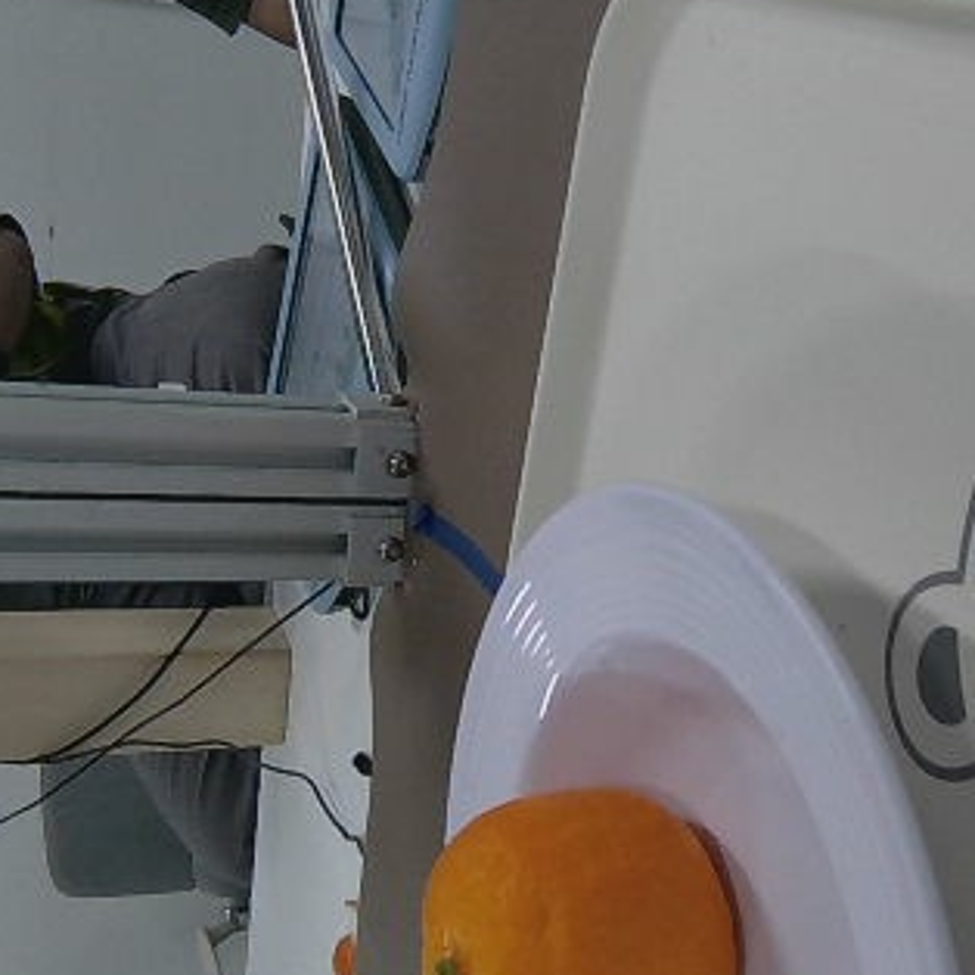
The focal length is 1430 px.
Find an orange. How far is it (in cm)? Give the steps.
Pixel: (575, 911)
Edge pixels: (423, 961), (737, 961)
Span in the image = 737 - 423 = 314 px
Physical span ≈ 6.7 cm
Distance = focal length · physical span / span in the image = 1430 · 6.7 / 314 = 30.5 cm
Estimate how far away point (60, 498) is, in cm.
47.8
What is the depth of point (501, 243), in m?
0.441
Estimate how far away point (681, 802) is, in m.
0.333
